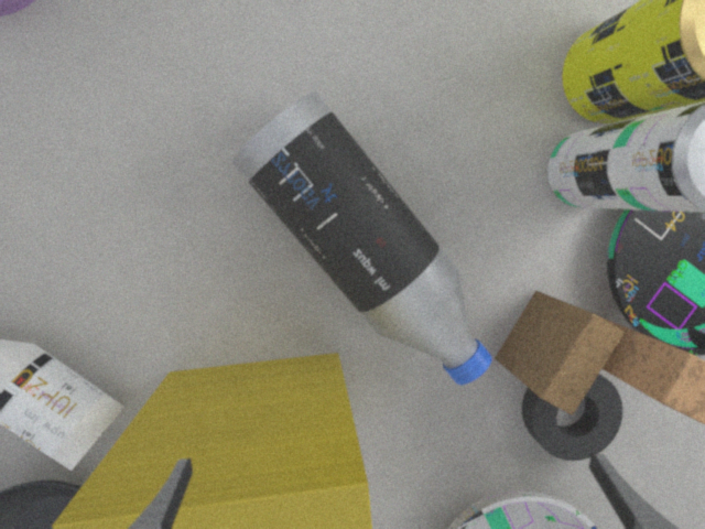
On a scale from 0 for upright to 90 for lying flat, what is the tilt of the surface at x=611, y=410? 90 degrees
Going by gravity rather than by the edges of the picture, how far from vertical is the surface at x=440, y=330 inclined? 63 degrees
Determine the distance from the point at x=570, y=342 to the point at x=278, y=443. 0.182 metres
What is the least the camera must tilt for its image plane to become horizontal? 9 degrees
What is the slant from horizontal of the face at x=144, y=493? 90 degrees
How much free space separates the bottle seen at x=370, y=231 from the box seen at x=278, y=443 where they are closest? 0.032 metres
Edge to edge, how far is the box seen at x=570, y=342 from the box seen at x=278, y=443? 0.114 metres
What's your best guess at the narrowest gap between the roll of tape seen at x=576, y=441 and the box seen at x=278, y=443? 0.133 metres
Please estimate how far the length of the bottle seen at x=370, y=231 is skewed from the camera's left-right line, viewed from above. 50 degrees
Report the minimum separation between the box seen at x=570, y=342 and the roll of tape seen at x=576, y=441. 0.011 metres
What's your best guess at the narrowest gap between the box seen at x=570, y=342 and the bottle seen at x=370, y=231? 0.020 metres
